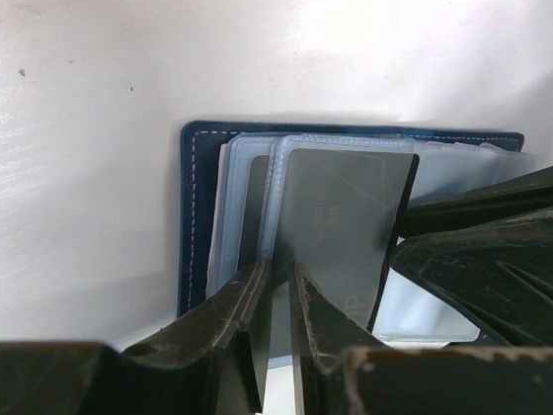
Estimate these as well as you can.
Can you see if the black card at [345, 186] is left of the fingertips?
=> Nope
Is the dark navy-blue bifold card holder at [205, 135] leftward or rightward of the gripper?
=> Should be left.
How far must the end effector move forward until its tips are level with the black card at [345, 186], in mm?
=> 24 mm ahead.
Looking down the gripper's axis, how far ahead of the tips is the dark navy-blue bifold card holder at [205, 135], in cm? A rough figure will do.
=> The dark navy-blue bifold card holder at [205, 135] is 2 cm ahead.
